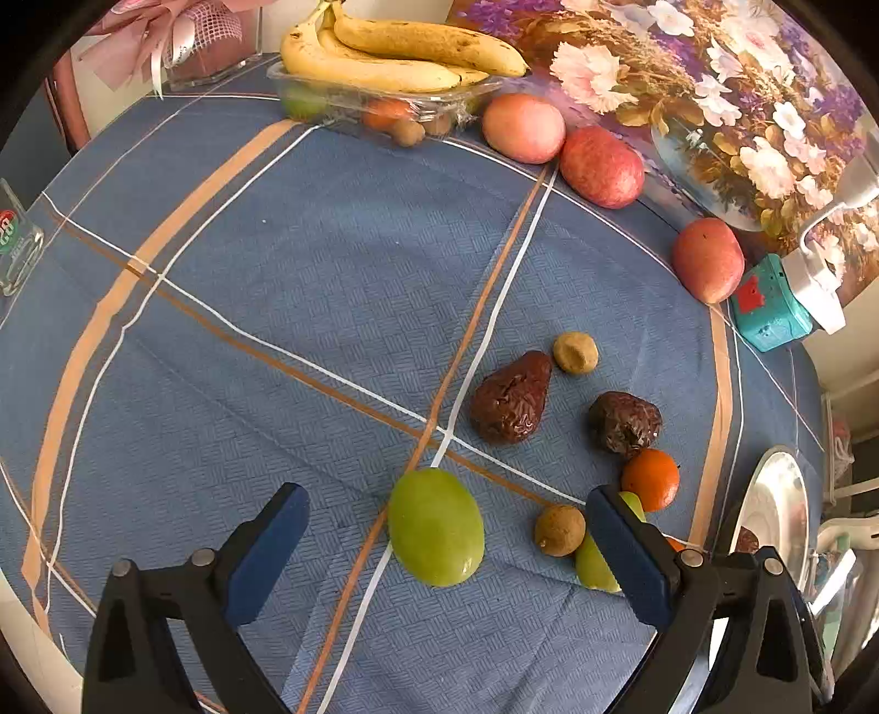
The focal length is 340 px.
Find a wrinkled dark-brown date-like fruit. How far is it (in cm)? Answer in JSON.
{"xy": [508, 402], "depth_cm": 14.1}
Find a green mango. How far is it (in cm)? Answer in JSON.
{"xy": [434, 522], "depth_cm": 11.6}
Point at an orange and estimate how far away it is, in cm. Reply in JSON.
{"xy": [651, 474], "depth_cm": 14.6}
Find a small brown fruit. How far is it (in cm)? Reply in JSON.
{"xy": [560, 529], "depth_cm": 13.5}
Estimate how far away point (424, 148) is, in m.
0.21
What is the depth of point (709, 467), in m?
0.18
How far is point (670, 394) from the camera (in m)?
0.19
